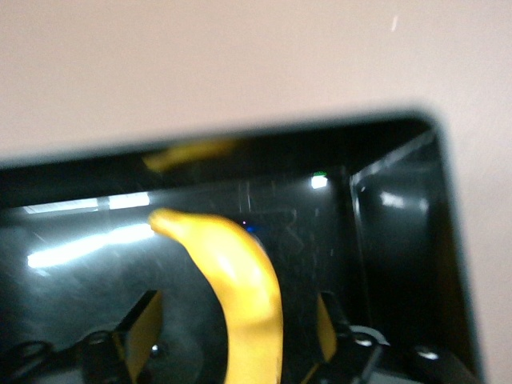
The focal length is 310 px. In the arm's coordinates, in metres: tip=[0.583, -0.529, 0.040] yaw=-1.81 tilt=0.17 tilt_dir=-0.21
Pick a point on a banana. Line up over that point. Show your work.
Banana: pixel (240, 280)
Going straight down, the gripper lands at: (239, 312)
Error right in the picture: about 0.001 m
Error up in the picture: about 0.018 m
Picture right, in the arm's axes = (cos(yaw), sin(yaw)) = (cos(-1.81), sin(-1.81)) = (-0.237, -0.972)
Picture up, in the arm's axes = (-sin(yaw), cos(yaw)) = (0.972, -0.237)
Move = error right * picture right + error up * picture up = 0.001 * (-0.237, -0.972) + 0.018 * (0.972, -0.237) = (0.017, -0.005) m
Target = tip + move = (0.583, -0.529) + (0.017, -0.005) = (0.600, -0.534) m
Distance to move = sqrt(0.017^2 + (-0.005)^2) = 0.018 m
Already lined up (within 0.02 m)? 0.018 < 0.02, so yes
